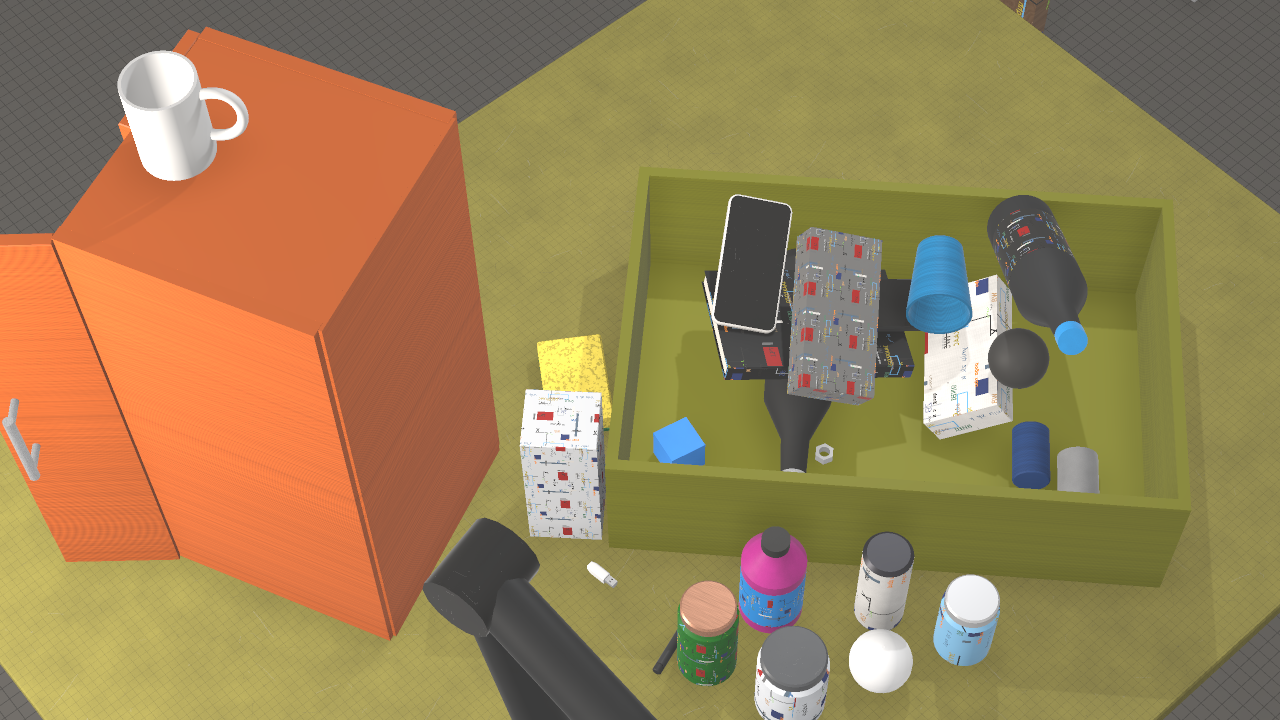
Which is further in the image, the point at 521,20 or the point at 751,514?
the point at 521,20

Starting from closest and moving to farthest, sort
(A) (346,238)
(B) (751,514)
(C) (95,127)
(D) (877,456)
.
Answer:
(A) (346,238) → (B) (751,514) → (D) (877,456) → (C) (95,127)

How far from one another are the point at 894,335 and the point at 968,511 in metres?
0.261

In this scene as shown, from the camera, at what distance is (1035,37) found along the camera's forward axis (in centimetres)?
275.8

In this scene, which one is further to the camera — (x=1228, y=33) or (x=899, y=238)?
(x=1228, y=33)

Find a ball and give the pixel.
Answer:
(880, 661)

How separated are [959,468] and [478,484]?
21.25 inches

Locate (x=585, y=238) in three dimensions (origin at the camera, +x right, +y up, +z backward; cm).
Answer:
(-6.6, 14.7, -259.0)

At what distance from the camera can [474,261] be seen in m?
2.123

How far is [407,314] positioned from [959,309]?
707mm

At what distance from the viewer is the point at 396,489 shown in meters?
2.135

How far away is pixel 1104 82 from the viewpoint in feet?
8.906

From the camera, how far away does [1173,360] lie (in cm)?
227.8

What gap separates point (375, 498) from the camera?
2085 millimetres

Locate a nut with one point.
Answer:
[824,449]

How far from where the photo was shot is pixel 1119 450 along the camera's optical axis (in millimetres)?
2412

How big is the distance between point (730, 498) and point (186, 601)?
0.605 metres

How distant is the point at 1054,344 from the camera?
2.492 meters

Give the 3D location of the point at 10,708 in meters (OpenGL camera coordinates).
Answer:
(-0.962, -0.533, -3.270)
